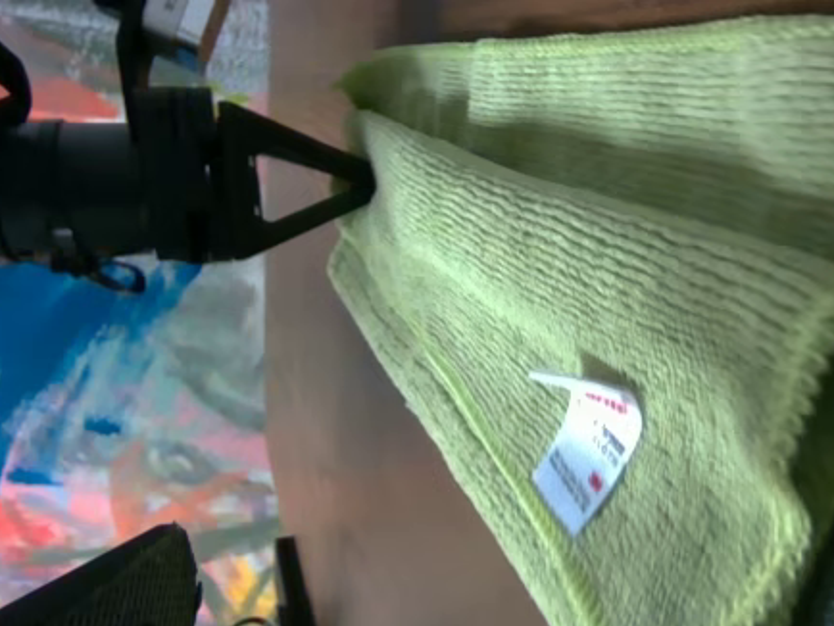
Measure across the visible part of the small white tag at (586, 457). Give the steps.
Real size ≈ 2.9 cm
Opposite edges: (584, 381), (589, 519)
Size in the image = √((589 - 584)² + (519 - 381)²) = 138 px
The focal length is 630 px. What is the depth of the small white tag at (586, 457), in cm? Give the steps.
Distance = focal length · real size / size in the image = 630 · 2.9 / 138 = 13.2 cm
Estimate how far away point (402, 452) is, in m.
0.292
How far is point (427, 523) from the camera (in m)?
0.262
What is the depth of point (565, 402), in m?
0.140
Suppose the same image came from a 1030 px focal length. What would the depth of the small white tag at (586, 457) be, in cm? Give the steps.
Distance = focal length · real size / size in the image = 1030 · 2.9 / 138 = 21.6 cm
